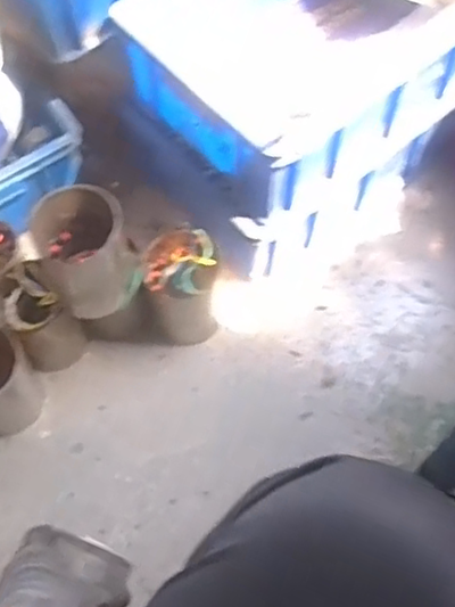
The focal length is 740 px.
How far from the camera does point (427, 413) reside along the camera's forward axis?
0.924 m

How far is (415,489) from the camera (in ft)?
1.336

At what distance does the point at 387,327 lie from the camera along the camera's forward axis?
0.947 meters

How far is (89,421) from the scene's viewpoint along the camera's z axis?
0.902 meters

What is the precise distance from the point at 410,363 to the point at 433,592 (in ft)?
1.882

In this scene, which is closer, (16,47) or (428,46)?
(428,46)

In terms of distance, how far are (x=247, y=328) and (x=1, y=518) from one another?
14.47 inches

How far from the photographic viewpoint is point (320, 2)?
980 mm

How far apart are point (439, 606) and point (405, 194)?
2.470 feet

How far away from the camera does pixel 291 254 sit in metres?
0.960

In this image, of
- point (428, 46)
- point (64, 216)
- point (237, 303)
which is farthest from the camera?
point (237, 303)

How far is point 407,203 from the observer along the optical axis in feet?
3.449

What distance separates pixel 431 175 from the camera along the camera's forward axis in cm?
103.4

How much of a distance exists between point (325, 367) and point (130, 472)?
10.58 inches

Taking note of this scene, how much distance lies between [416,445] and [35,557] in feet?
1.469

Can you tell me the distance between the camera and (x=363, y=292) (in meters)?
0.978

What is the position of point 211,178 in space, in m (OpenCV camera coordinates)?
(-0.020, -0.156, 0.912)

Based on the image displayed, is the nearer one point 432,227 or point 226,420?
point 226,420

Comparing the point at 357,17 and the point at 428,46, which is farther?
the point at 357,17

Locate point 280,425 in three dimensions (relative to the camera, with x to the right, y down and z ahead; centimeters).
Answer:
(6.1, 14.3, 90.1)

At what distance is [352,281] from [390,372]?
134 millimetres

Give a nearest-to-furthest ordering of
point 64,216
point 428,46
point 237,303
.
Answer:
point 64,216 < point 428,46 < point 237,303

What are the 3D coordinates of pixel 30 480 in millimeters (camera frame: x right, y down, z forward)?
(-232, 206, 867)
